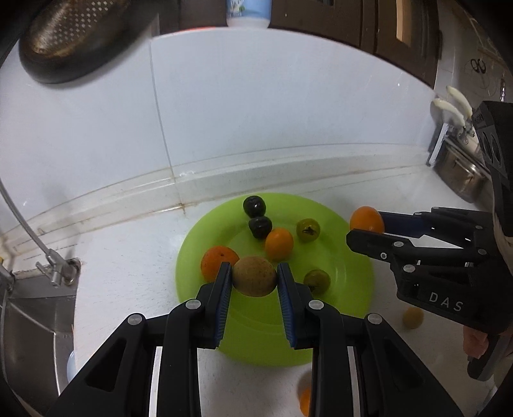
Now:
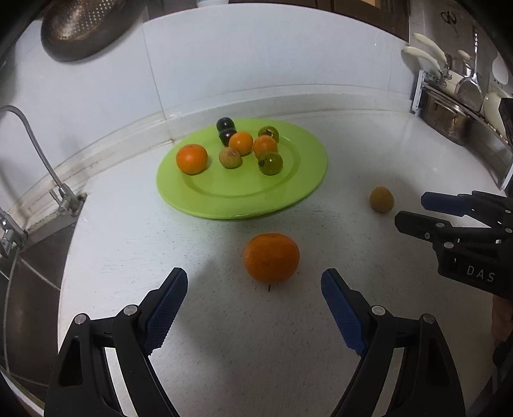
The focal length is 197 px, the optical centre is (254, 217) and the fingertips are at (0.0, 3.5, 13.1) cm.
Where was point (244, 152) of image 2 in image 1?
[282, 258]
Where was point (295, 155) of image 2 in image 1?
[333, 251]
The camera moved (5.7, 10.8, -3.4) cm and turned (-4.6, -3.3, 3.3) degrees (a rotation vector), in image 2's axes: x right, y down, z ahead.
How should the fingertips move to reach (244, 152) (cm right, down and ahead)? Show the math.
Match in image 1: (282, 258)
Lens distortion: small
With the camera's turn undone = (282, 258) rotated by (4.6, 3.3, -3.3) degrees = (295, 240)
Parallax in y = 240 − 152 = 88 px
Pixels from centre = 240 − 217 = 23 px
Depth = (focal length × move down − pixels from centre × move ahead) ÷ parallax = (197 × 10.8 − 23 × (-3.4)) ÷ 88 = (2127.6 − (-78.2)) ÷ 88 = 2205.8 ÷ 88 = 25.1 cm
Right of the camera ≈ -1.3 cm
Down from the camera ≈ -8.6 cm
From the fingertips = (right, down, depth) − fingertips = (-1.3, -8.6, 25.1) − (0.0, 3.5, 13.1) = (-1.3, -12.1, 12.0) cm
If I closed now, would that point be between the fingertips? no
